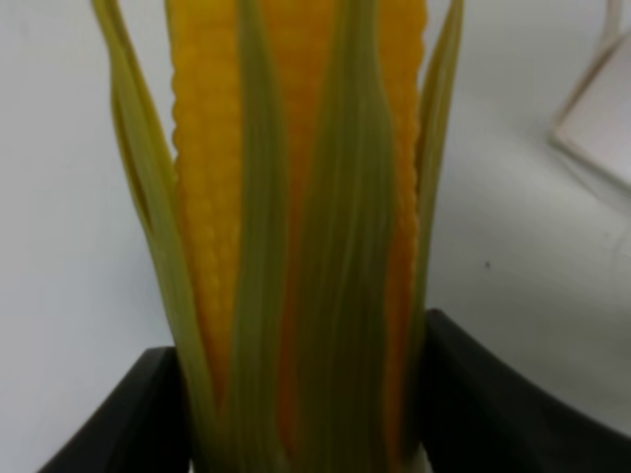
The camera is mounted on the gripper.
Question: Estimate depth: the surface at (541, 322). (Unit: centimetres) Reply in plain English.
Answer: That's 18 cm.

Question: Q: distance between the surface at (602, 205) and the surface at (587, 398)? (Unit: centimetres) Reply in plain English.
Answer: Just about 6 cm.

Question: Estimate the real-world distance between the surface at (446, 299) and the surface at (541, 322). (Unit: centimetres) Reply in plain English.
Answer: They're about 3 cm apart.

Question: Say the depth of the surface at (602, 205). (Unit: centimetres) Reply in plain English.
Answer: Around 18 cm.

